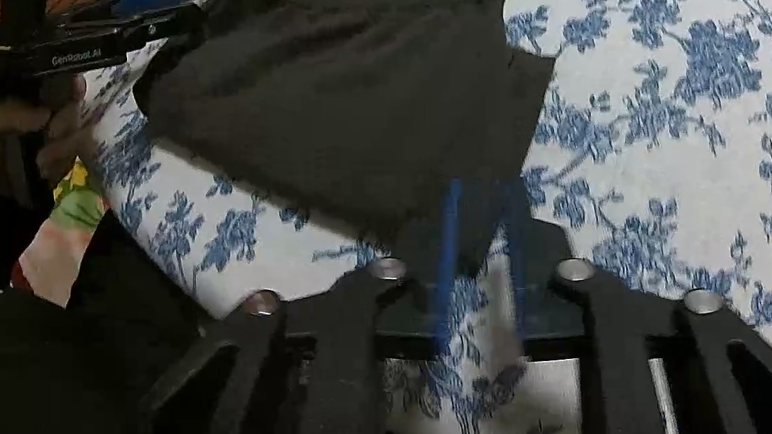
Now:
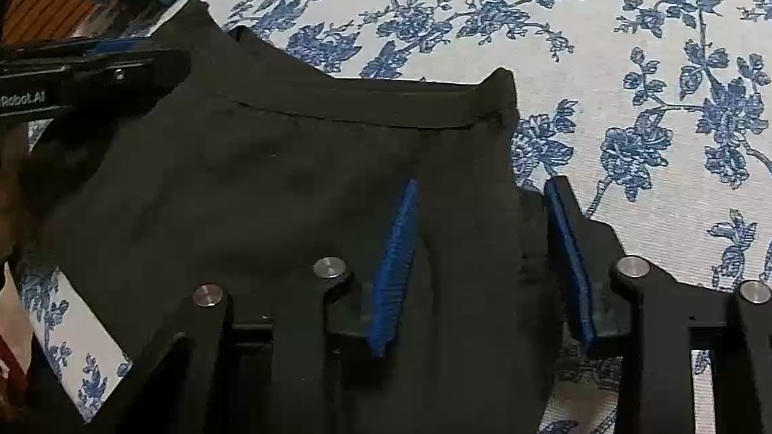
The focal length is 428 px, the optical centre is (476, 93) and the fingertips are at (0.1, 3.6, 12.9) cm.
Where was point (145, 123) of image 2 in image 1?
[234, 33]
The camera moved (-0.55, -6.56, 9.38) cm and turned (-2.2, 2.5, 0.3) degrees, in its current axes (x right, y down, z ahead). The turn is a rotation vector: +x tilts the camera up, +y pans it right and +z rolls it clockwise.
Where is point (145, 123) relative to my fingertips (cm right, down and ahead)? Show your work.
In image 1: (234, 33)
Lens distortion: too large to triangulate
Depth by eye ≈ 16.4 cm
Right of the camera ≈ -16.4 cm
Down from the camera ≈ 1.5 cm
From the fingertips = (right, down, depth) - fingertips = (-16.4, 1.5, 16.4) - (0.1, 3.6, 12.9) = (-16.5, -2.1, 3.5) cm
If I closed now, would that point be between the fingertips? no
